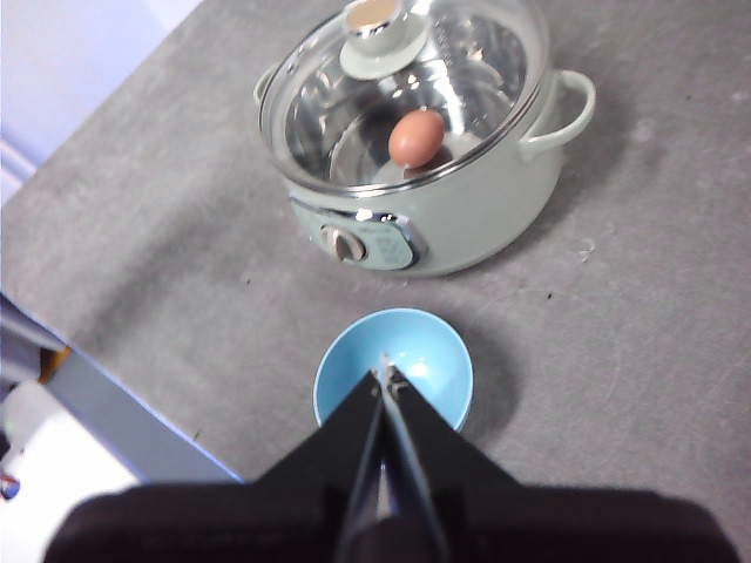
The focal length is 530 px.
Figure out the three-component gripper-frame offset to the lid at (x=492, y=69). Answer in m. Return JSON. Count right and down and forward as positive. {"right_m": 0.098, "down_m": -0.076, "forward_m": 0.398}
Lateral offset direction of the bowl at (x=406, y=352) relative to the TCP: left or right? Return JSON. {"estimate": "right"}
Which way, and how far, should the hand shift sideways to be centered on the pot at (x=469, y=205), in m? Return JSON. Count right as positive. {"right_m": 0.063}
